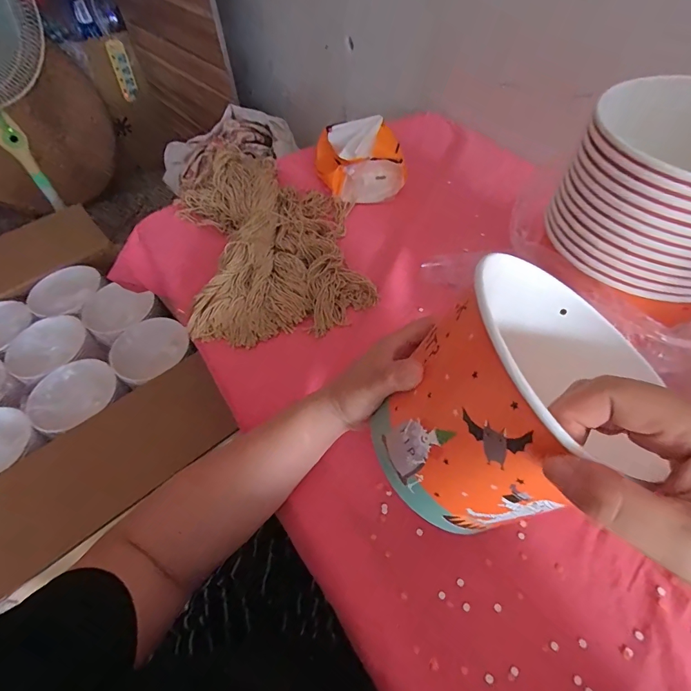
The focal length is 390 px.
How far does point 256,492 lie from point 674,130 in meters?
0.449

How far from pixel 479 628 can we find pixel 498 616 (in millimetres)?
17

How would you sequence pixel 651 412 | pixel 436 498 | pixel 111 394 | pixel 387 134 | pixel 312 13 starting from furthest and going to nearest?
1. pixel 312 13
2. pixel 111 394
3. pixel 387 134
4. pixel 436 498
5. pixel 651 412

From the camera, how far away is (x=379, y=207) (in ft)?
1.904

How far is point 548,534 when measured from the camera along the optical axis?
12.59 inches

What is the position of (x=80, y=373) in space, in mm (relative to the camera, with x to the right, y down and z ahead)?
(-559, 59, 814)

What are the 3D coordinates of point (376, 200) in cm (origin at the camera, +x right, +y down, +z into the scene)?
(4.8, -22.1, 58.7)

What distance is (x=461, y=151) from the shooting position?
0.654 metres

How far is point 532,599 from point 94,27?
8.217 feet

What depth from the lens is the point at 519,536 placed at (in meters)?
0.322

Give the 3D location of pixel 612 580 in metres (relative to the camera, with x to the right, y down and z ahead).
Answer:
(0.207, 0.182, 0.300)

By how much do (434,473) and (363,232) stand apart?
396 mm

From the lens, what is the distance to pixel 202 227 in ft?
1.885

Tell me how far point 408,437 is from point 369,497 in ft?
0.400

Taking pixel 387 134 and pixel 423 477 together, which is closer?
pixel 423 477

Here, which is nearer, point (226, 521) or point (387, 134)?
point (226, 521)

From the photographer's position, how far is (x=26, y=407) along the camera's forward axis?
0.765 meters

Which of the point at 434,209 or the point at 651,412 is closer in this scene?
the point at 651,412

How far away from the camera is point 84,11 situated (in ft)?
5.589

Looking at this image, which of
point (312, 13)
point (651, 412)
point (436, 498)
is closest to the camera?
point (651, 412)

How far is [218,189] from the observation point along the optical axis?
56.1 cm

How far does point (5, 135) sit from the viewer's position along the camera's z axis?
1179mm

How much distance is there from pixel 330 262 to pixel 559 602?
1.284 ft
